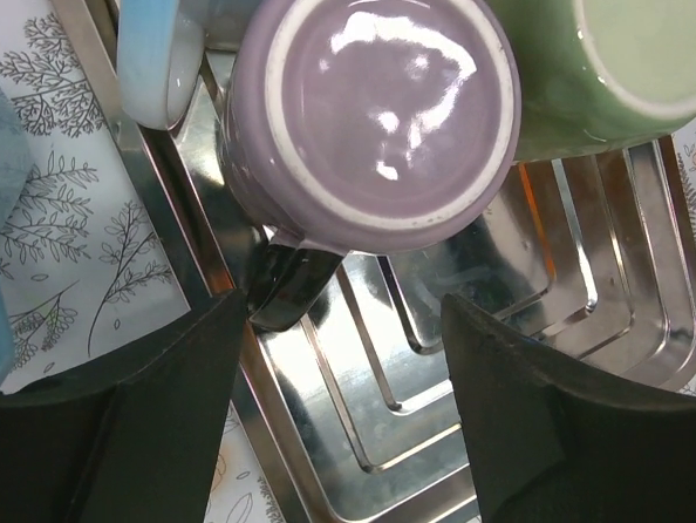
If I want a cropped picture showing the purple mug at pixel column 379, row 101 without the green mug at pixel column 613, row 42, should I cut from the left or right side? right
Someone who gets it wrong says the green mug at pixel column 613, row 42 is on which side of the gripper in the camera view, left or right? left
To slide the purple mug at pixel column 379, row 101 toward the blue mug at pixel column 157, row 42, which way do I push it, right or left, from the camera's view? left
